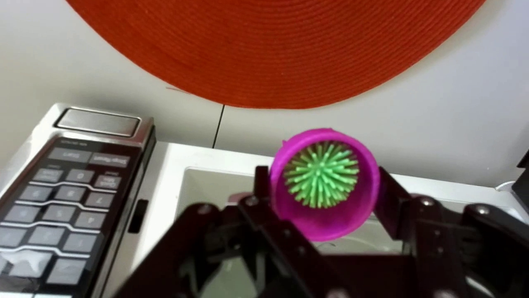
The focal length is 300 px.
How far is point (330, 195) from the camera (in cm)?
16.2
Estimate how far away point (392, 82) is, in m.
0.308
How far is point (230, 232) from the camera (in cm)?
11.4
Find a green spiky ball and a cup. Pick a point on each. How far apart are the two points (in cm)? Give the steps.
Green spiky ball: at (322, 174), depth ≈ 15.9 cm
Cup: at (326, 223), depth ≈ 16.4 cm
Difference across the image ≈ 2.7 cm
Depth difference = 16.4 - 15.9 = 0.5 cm
Total distance = √(difference across the image² + depth difference²) = √(2.7² + 0.5²) = 2.7 cm
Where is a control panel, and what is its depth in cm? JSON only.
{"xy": [53, 215], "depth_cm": 20.6}
